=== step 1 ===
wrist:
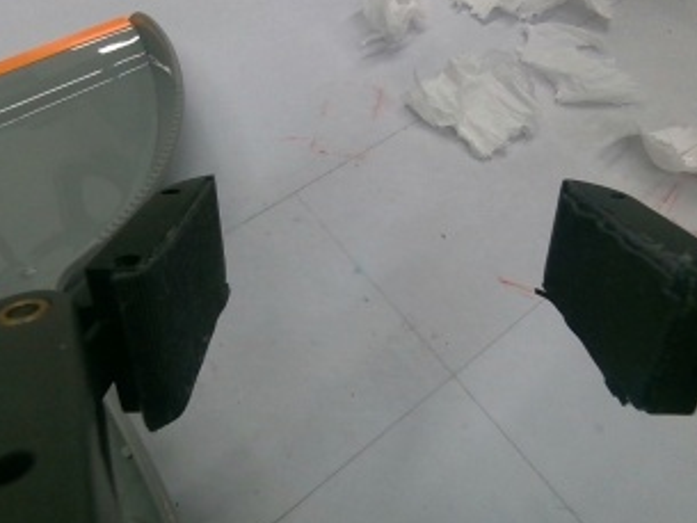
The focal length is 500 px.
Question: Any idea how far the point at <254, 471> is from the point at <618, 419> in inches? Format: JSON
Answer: {"estimate_in": 4.5}

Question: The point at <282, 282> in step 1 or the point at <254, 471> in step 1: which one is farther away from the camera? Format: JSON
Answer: {"estimate": "point at <282, 282> in step 1"}

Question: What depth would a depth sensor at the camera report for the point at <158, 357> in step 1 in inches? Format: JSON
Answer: {"estimate_in": 3.1}

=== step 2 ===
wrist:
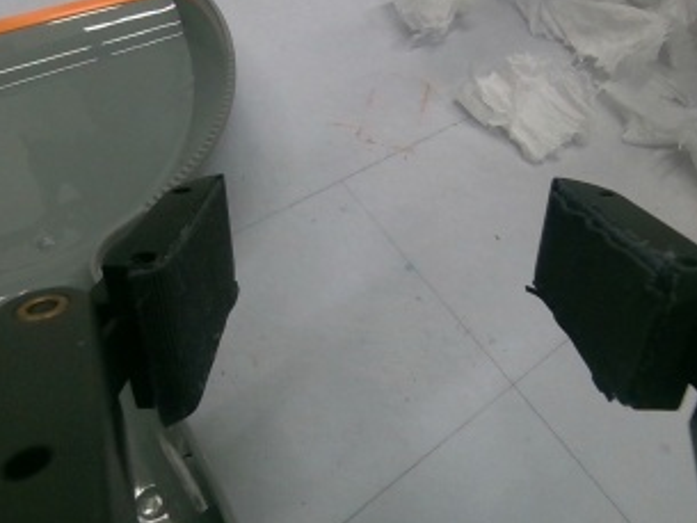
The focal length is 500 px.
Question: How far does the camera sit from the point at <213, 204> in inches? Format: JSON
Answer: {"estimate_in": 3.9}

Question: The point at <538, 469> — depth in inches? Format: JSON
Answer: {"estimate_in": 5.5}

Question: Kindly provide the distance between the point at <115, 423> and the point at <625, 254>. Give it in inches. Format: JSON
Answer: {"estimate_in": 3.1}

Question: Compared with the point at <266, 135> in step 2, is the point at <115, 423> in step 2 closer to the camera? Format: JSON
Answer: {"estimate": true}

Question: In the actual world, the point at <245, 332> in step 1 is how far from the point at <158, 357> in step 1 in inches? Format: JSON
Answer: {"estimate_in": 3.6}

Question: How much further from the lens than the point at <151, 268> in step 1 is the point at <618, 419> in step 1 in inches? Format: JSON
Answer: {"estimate_in": 3.2}

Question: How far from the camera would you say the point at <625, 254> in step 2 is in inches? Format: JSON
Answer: {"estimate_in": 3.1}

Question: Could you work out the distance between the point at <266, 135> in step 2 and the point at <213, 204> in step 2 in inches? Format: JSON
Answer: {"estimate_in": 4.0}

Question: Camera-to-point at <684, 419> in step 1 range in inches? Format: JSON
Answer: {"estimate_in": 6.1}

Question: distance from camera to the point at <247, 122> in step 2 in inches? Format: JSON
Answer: {"estimate_in": 7.7}

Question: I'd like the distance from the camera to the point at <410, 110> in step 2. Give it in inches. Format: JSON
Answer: {"estimate_in": 8.2}

